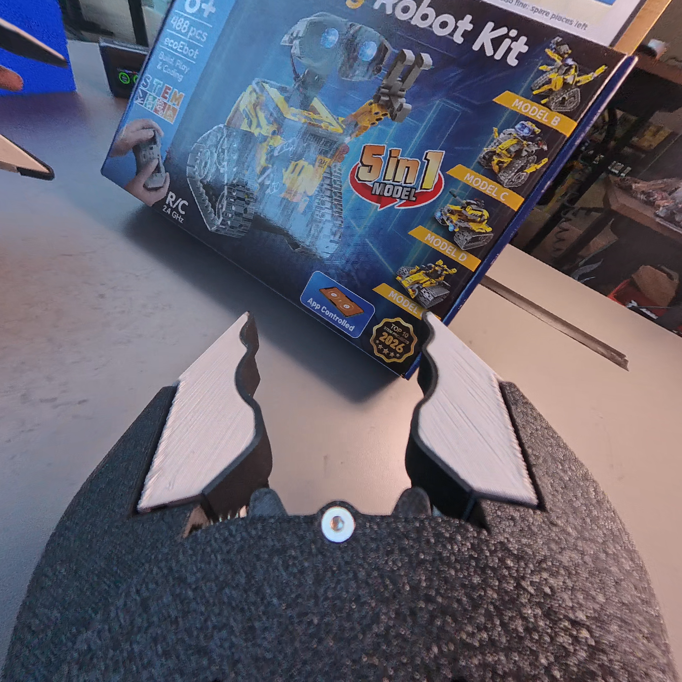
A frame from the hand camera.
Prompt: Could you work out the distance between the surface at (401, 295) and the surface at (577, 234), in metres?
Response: 2.566

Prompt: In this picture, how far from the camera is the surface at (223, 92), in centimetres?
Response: 21.4

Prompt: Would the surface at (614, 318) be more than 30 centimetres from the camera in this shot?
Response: Yep

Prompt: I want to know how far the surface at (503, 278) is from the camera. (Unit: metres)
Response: 0.400

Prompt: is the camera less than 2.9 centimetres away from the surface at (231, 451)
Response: Nope

